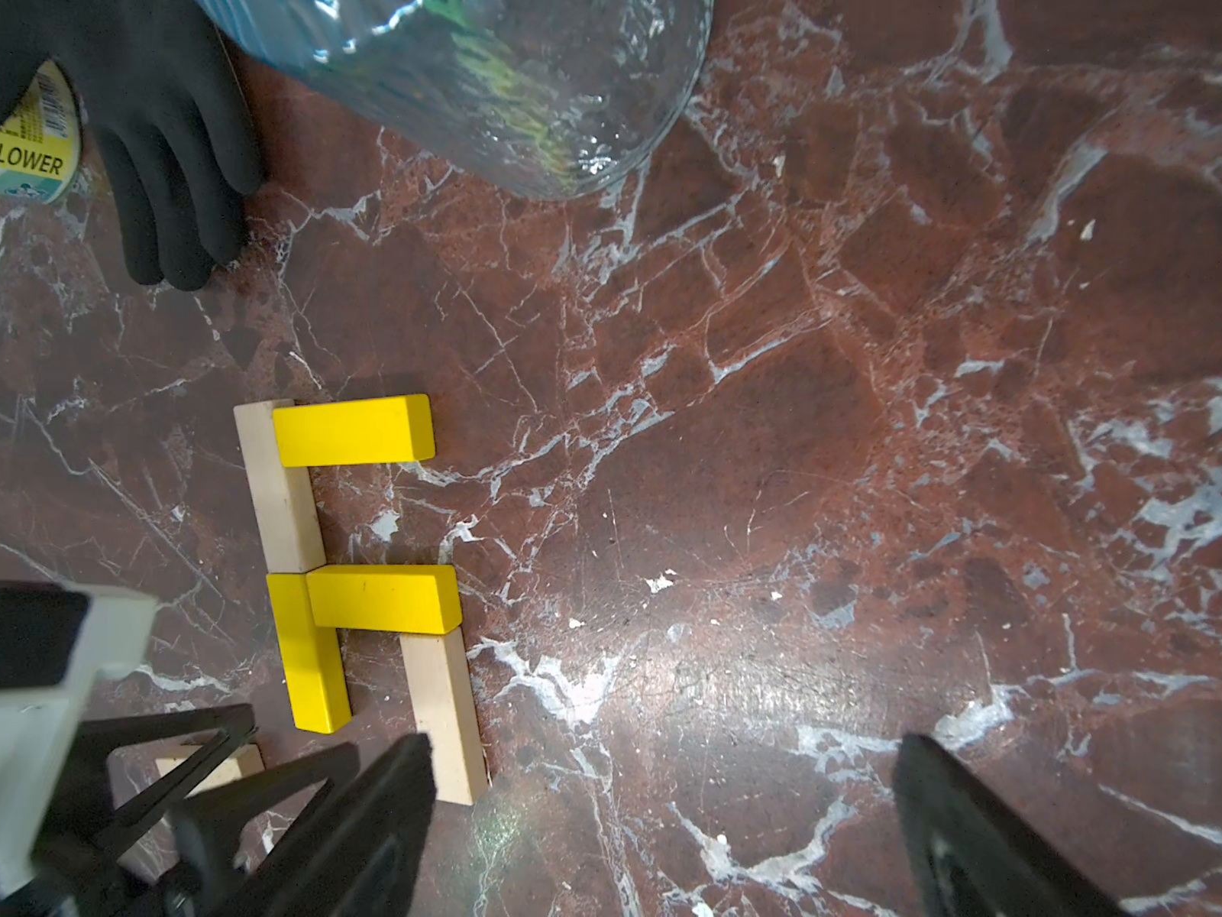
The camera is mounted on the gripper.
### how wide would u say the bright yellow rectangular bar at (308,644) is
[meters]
0.033

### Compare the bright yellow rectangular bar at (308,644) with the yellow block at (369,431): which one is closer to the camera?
yellow block

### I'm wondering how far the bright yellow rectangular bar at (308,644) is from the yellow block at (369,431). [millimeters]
132

